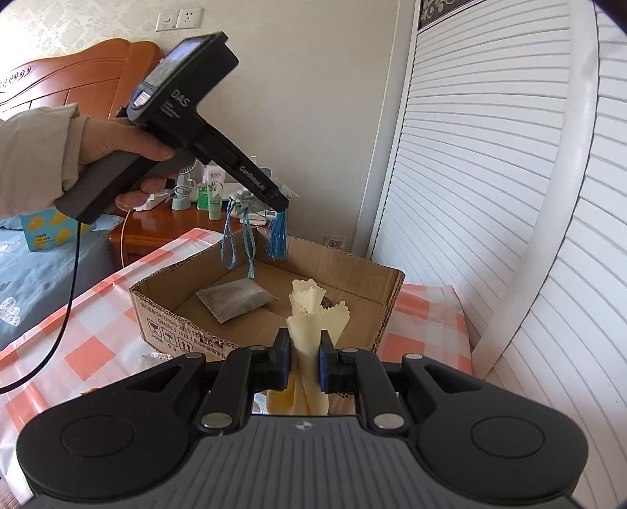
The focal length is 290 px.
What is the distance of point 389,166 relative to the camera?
939 millimetres

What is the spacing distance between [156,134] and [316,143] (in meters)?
0.852

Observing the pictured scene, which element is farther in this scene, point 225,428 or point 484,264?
point 484,264

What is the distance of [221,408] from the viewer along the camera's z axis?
60 mm

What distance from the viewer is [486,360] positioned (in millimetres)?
335

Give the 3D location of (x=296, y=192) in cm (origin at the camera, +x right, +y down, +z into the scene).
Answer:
(-2.0, -27.7, 104.1)

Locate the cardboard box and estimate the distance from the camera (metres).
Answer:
[196,337], 0.248 metres

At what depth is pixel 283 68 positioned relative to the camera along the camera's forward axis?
81.2 cm

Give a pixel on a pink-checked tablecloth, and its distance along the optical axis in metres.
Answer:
[426, 313], 0.427 metres

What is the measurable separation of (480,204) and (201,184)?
733 millimetres

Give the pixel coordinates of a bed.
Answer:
[31,274]

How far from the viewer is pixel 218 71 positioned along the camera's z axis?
168mm

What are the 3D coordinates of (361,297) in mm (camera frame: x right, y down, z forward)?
(91, 44, 439)

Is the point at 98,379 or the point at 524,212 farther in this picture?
the point at 524,212

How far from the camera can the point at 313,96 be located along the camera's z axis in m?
0.864

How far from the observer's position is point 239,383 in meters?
0.072

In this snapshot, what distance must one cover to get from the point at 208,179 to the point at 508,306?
0.734 metres

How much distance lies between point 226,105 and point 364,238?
2.337ft

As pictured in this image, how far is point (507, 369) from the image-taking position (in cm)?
29.2

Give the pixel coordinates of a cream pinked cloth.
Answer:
(313,313)

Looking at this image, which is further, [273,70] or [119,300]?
[273,70]

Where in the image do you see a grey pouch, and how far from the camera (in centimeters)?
(235,300), 35.9 centimeters
